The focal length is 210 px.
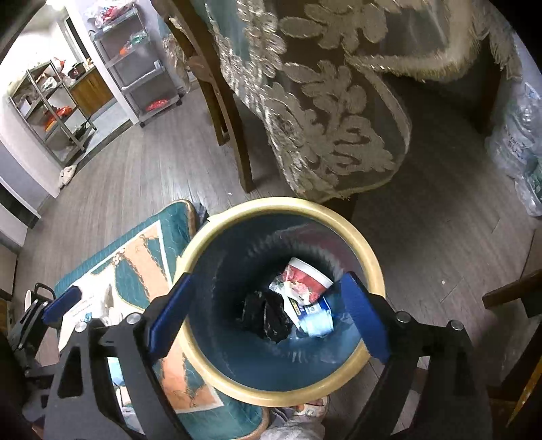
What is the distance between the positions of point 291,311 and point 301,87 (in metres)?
0.40

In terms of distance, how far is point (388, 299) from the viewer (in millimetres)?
418

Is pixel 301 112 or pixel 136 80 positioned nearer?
pixel 301 112

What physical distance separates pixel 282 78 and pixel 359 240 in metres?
0.19

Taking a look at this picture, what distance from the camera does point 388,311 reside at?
73 mm

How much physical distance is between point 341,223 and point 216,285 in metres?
0.22

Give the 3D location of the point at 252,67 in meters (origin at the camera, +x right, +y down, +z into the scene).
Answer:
(-0.014, -0.133, 0.144)

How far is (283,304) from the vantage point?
0.42 m

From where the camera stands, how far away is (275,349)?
0.34 meters

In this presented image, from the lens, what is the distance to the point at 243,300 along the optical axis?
0.40 metres

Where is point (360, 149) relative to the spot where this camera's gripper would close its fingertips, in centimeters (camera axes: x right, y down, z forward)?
(7.7, -9.7, 2.8)

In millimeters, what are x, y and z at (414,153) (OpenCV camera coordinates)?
(544, -255, 604)

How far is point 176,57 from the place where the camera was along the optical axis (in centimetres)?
53.2

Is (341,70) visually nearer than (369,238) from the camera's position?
Yes

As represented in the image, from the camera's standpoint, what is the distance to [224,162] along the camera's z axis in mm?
752

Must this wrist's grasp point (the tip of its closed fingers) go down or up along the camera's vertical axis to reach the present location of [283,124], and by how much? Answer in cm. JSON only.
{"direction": "up", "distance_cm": 12.2}

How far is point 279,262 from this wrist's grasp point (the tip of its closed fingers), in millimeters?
308

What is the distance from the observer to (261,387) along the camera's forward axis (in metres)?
0.19

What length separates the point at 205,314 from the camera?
28.2 centimetres

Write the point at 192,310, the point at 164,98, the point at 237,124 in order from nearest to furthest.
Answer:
the point at 192,310 → the point at 237,124 → the point at 164,98

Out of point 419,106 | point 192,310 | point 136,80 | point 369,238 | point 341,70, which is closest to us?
point 341,70

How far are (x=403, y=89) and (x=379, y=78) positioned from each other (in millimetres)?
1225

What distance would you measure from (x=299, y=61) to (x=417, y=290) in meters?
0.54

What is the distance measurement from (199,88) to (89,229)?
120.3cm

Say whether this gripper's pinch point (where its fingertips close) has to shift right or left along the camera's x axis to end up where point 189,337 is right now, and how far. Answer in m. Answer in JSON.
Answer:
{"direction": "left", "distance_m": 0.101}

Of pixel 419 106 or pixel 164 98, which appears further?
pixel 164 98

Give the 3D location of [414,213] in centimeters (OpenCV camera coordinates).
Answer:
(43.0, -2.5, 50.2)
